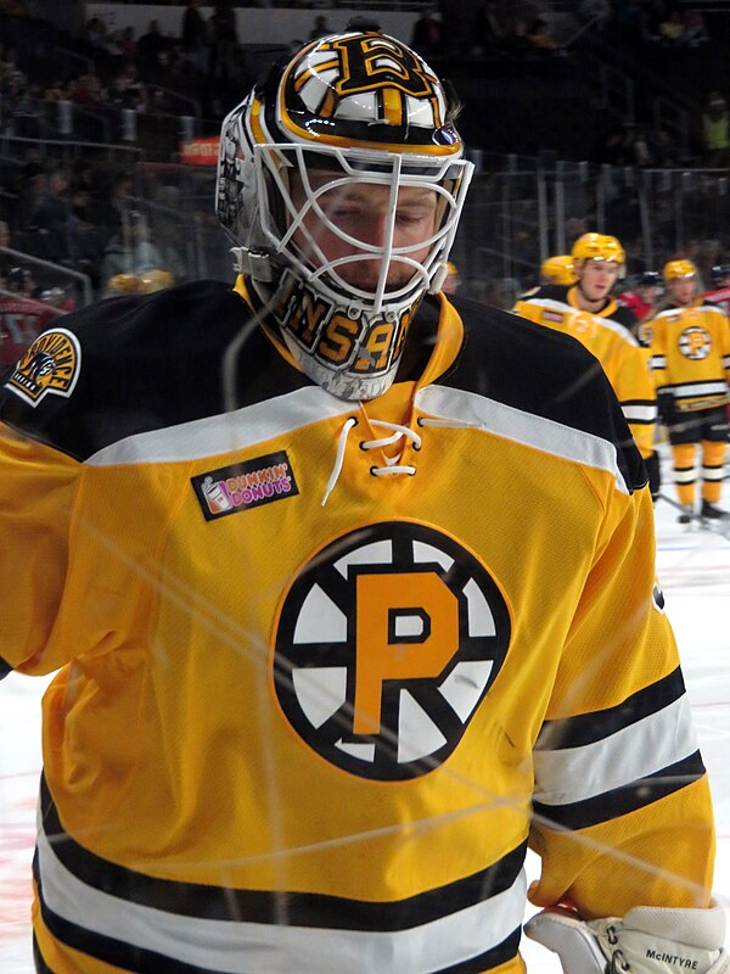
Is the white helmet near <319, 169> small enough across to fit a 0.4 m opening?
Yep

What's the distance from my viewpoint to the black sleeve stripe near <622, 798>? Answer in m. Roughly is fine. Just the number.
2.3

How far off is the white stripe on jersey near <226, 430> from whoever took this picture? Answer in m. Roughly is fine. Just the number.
2.1

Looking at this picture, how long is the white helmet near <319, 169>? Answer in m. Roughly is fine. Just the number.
0.4

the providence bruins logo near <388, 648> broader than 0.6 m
Nope

